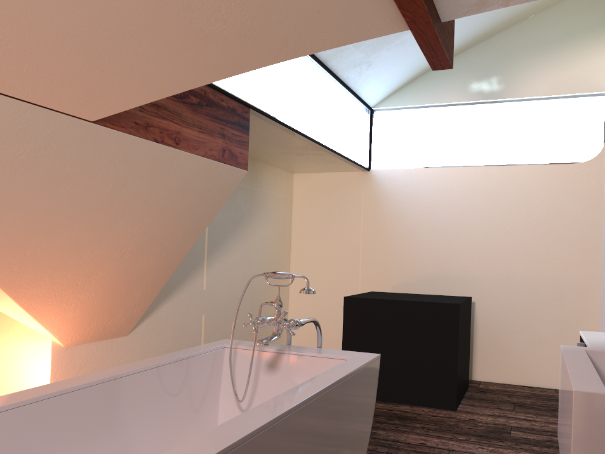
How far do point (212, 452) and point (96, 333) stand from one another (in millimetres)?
2153

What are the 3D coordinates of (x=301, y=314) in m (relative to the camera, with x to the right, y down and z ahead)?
(-0.01, 0.88, 5.64)

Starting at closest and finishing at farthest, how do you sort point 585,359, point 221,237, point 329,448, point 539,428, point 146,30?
point 585,359, point 146,30, point 329,448, point 539,428, point 221,237

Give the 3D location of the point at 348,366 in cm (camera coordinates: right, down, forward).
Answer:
(18, 55, 220)

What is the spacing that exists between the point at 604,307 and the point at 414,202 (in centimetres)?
183

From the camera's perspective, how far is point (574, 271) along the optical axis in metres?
4.70

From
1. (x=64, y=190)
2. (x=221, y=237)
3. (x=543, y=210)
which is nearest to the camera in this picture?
(x=64, y=190)

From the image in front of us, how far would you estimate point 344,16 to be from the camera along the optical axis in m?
2.17

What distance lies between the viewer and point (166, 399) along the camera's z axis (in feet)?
7.26

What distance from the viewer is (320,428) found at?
1.82 m

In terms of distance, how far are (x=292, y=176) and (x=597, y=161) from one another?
9.11ft

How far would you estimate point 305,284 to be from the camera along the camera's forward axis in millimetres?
5638

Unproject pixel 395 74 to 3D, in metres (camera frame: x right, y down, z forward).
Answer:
(0.83, -1.36, 5.07)

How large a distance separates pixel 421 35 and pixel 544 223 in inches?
116

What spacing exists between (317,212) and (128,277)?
2.87 metres

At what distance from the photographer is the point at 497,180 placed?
4993 millimetres

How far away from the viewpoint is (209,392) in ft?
8.22

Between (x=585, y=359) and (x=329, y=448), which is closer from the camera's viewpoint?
(x=585, y=359)

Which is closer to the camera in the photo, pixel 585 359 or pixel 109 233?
pixel 585 359

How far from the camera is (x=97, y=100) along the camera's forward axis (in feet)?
6.54

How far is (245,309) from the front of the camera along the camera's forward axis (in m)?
4.87

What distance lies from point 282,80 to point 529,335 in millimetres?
3027
